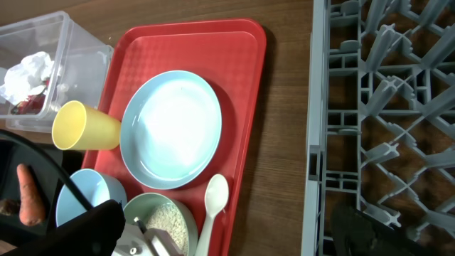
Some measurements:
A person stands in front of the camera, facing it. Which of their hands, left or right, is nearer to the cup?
right
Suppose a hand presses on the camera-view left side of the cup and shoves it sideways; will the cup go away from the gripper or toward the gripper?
toward the gripper
